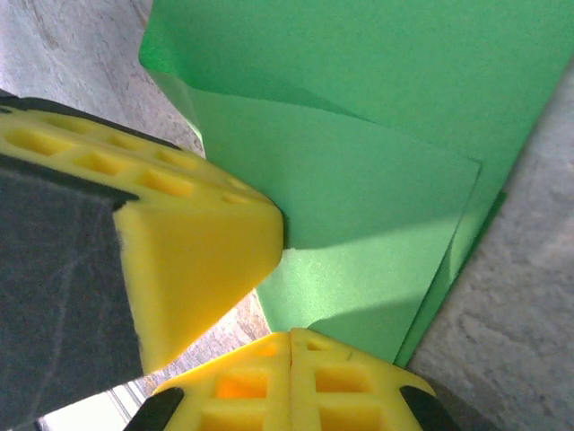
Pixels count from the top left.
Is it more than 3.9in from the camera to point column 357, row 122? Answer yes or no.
no

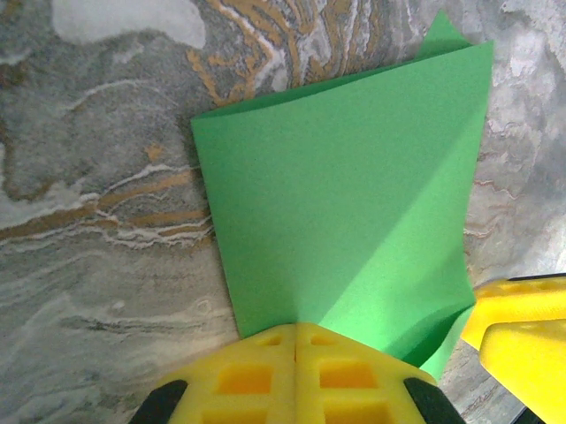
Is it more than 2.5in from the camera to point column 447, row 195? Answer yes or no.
yes

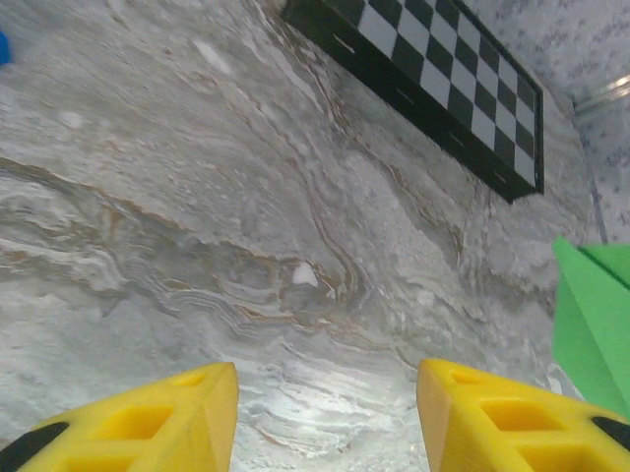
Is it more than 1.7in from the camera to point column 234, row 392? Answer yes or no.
yes

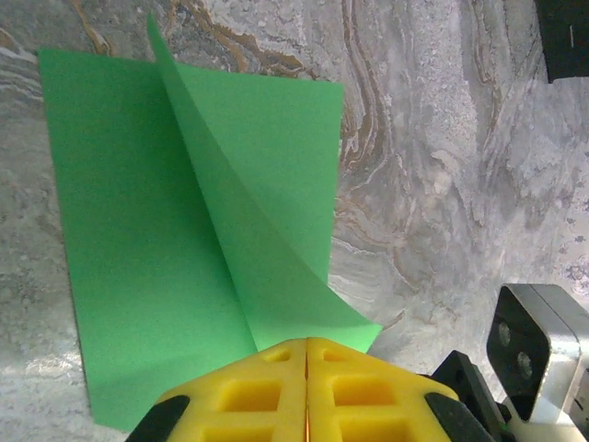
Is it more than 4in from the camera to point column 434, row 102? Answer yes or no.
yes

